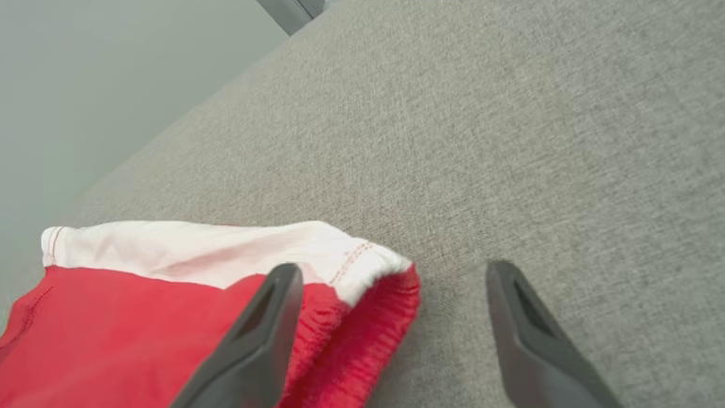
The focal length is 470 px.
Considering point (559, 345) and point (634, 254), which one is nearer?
point (559, 345)

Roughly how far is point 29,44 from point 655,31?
72.4 centimetres

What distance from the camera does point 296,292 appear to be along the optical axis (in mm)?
97

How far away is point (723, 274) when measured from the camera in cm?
9.7

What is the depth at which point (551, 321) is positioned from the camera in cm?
8.5

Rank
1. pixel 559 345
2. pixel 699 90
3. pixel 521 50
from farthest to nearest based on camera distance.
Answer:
1. pixel 521 50
2. pixel 699 90
3. pixel 559 345

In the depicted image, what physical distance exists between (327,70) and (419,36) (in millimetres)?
58

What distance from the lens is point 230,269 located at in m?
0.191

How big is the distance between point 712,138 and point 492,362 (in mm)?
79

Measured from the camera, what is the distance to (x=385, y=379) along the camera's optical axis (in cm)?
13.1

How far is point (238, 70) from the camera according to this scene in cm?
67.0

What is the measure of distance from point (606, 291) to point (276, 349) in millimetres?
79

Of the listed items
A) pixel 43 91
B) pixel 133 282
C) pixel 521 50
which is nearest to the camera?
pixel 521 50

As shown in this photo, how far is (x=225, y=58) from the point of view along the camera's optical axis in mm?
657

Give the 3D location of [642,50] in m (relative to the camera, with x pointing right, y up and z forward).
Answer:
(0.084, 0.046, 0.140)

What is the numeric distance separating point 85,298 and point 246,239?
13.4 cm

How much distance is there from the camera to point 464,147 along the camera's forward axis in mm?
160

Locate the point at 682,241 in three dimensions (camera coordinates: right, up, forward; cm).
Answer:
(7.5, -0.9, 10.5)

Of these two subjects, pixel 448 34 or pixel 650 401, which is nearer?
pixel 650 401

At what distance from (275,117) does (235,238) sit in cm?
8.8

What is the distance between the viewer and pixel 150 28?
62.0cm

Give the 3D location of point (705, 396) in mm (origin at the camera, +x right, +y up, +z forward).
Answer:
(70, -39, 88)

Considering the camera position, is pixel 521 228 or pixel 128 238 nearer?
pixel 521 228
